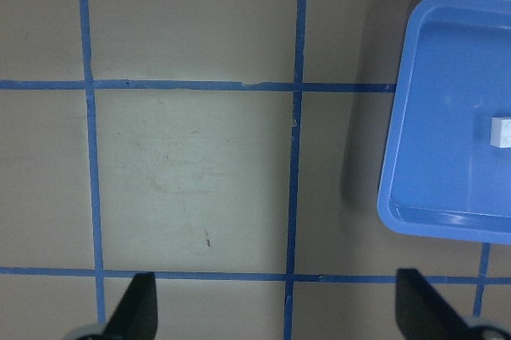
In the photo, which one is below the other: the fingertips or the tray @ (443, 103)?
The fingertips.
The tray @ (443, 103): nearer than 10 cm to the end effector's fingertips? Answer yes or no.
No.
